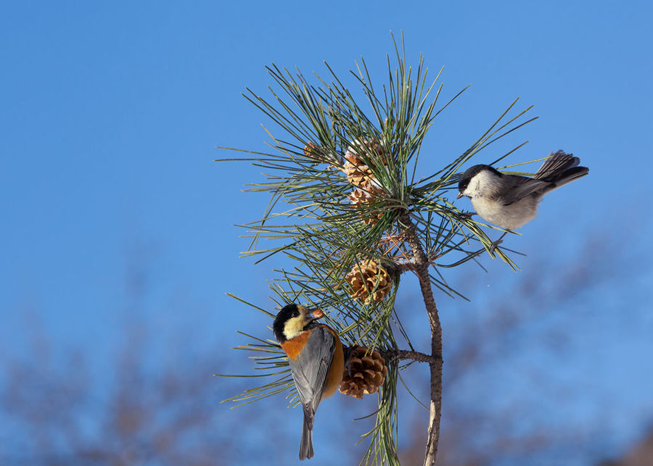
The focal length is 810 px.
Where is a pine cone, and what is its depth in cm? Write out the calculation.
Location: (363, 372)
Edges: (353, 396), (374, 351)
Apparent size = √((374 − 353)² + (396 − 351)²) = 50 px
Real size ≈ 4.2 cm
Distance = focal length × real size / apparent size = 810 × 4.2 / 50 = 68.0 cm
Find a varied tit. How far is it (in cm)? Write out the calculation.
Location: (310, 362)
Edges: (302, 306), (311, 456)
Apparent size = √((311 − 302)² + (456 − 306)²) = 150 px
Real size ≈ 13.0 cm
Distance = focal length × real size / apparent size = 810 × 13.0 / 150 = 70.2 cm
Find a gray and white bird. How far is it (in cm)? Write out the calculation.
Location: (516, 190)
Edges: (458, 197), (587, 168)
Apparent size = √((587 − 458)² + (197 − 168)²) = 132 px
Real size ≈ 11.4 cm
Distance = focal length × real size / apparent size = 810 × 11.4 / 132 = 70.0 cm
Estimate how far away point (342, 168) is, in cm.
71.6
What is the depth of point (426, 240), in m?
0.693
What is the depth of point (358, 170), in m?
0.697
